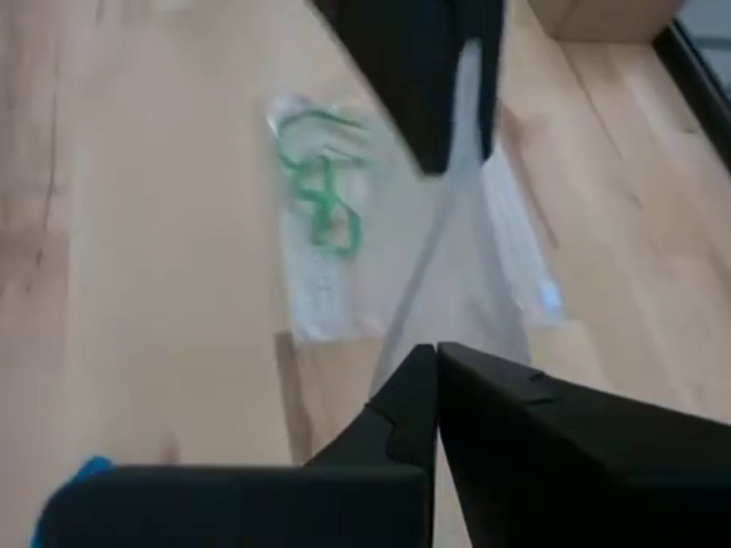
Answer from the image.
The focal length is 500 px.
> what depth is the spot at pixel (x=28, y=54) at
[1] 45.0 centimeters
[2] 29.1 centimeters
2
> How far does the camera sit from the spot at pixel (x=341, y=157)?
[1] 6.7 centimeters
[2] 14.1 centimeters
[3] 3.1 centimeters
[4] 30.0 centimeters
4
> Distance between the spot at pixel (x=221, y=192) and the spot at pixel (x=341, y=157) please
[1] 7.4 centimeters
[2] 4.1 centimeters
1
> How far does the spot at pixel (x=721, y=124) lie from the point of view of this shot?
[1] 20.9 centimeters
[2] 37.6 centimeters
2
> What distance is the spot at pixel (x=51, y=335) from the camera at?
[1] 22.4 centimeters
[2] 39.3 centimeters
1
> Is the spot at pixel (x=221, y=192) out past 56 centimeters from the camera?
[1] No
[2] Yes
1
